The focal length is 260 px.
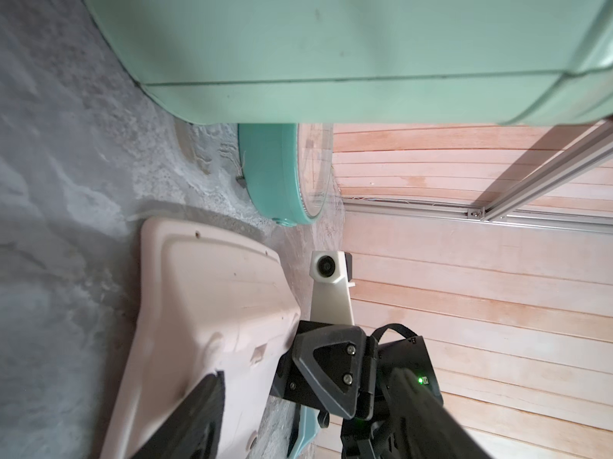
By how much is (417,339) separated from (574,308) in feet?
2.106

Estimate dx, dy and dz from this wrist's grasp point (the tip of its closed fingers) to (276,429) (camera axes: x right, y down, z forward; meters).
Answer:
(-0.036, 0.172, 0.209)

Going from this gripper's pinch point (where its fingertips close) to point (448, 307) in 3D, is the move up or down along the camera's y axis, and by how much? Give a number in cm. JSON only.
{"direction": "down", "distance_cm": 14.5}

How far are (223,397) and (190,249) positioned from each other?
2.46 inches

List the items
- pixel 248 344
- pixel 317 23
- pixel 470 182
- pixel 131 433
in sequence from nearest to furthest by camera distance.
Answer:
pixel 317 23 → pixel 131 433 → pixel 248 344 → pixel 470 182

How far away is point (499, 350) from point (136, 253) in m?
0.829

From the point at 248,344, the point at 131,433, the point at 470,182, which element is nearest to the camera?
the point at 131,433

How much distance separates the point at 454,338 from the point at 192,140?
77.2 centimetres

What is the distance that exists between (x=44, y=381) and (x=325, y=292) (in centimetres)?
20.6

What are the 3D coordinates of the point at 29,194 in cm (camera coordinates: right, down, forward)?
(-7.6, -0.9, 7.1)

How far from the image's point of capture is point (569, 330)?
61.8 centimetres

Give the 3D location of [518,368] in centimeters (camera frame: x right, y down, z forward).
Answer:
(53.0, 32.6, 63.1)

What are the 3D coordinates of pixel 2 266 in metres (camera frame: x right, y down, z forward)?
(-0.079, 0.009, 0.067)

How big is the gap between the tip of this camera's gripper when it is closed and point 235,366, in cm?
4.9

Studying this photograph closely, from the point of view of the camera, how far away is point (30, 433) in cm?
7.5

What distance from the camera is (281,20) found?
0.068 m

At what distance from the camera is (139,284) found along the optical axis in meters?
0.107

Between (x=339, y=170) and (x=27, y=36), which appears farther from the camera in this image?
(x=339, y=170)

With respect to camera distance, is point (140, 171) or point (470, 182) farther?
point (470, 182)

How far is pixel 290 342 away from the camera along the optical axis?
21.0cm

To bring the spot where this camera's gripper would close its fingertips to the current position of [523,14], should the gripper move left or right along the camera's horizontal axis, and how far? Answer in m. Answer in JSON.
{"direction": "right", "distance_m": 0.045}

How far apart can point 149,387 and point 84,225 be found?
0.195ft

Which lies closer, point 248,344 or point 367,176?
point 248,344

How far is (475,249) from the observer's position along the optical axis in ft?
2.261

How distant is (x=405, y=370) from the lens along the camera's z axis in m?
0.086

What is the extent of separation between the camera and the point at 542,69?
0.061 m

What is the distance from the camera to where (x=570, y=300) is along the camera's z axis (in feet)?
2.051
